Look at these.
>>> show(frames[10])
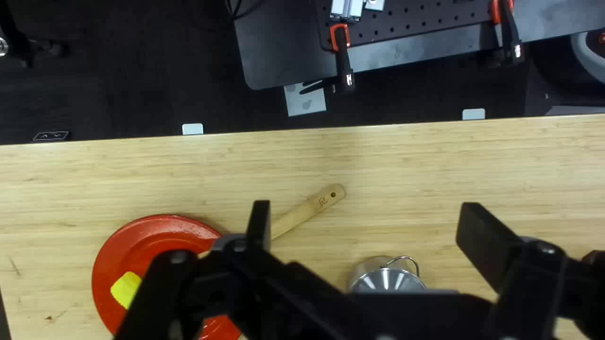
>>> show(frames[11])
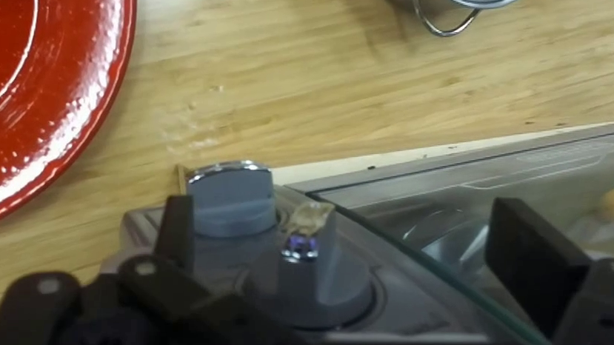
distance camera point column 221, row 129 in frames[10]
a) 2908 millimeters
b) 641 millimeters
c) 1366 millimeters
c) 1366 millimeters
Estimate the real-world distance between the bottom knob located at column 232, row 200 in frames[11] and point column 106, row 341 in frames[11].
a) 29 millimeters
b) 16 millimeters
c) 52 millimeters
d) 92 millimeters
d) 92 millimeters
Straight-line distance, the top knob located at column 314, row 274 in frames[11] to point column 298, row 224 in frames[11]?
15 millimeters
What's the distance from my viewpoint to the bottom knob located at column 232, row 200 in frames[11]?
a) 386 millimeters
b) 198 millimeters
b) 198 millimeters
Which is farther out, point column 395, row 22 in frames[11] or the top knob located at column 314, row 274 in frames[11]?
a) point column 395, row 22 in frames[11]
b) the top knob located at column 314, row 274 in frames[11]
a) point column 395, row 22 in frames[11]
